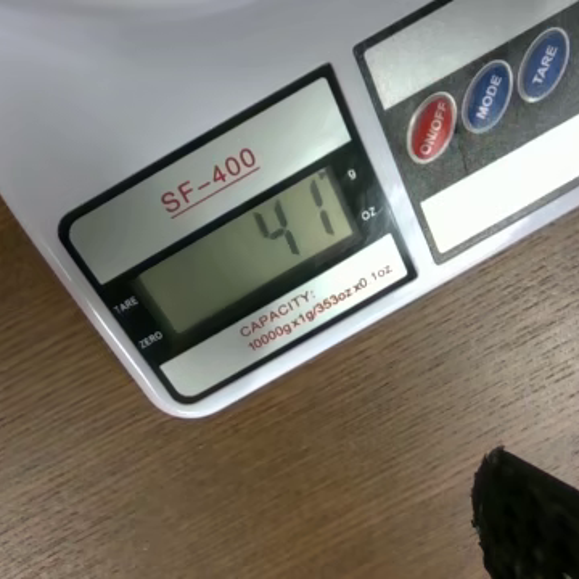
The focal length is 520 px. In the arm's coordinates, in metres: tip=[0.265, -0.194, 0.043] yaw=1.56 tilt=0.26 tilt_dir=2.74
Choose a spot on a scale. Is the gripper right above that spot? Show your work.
Scale: pixel (264, 161)
Where the gripper would land: (220, 392)
Error right in the picture ≈ 0.008 m
Error up in the picture ≈ 0.057 m
Picture right, in the arm's axes = (cos(yaw), sin(yaw)) = (cos(1.56), sin(1.56)) = (0.011, 1.000)
Picture up, in the arm's axes = (-sin(yaw), cos(yaw)) = (-1.000, 0.011)
Move = error right × picture right + error up × picture up = 0.008 × (0.011, 1.000) + 0.057 × (-1.000, 0.011) = (-0.057, 0.009) m
Target = tip + move = (0.265, -0.194) + (-0.057, 0.009) = (0.208, -0.185) m
Length of the move = √((-0.057)² + 0.009²) = 0.058 m
Lined up (within 0.02 m)? 0.058 ≥ 0.02, so no
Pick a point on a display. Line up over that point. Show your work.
Display: pixel (296, 224)
Where the gripper would land: (220, 392)
Error right in the picture ≈ 0.017 m
Error up in the picture ≈ 0.043 m
Picture right, in the arm's axes = (cos(yaw), sin(yaw)) = (cos(1.56), sin(1.56)) = (0.011, 1.000)
Picture up, in the arm's axes = (-sin(yaw), cos(yaw)) = (-1.000, 0.011)
Move = error right × picture right + error up × picture up = 0.017 × (0.011, 1.000) + 0.043 × (-1.000, 0.011) = (-0.043, 0.017) m
Target = tip + move = (0.265, -0.194) + (-0.043, 0.017) = (0.222, -0.177) m
Length of the move = √((-0.043)² + 0.017²) = 0.046 m
Lined up before moving (within 0.02 m)? 0.046 ≥ 0.02, so no
